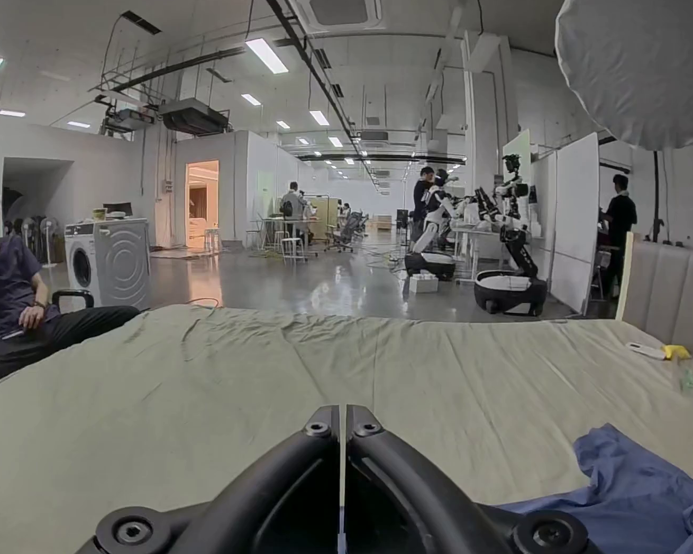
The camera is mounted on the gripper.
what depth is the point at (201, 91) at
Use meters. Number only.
5.87
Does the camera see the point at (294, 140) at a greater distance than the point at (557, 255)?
Yes.
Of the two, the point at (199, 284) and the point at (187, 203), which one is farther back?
point at (187, 203)
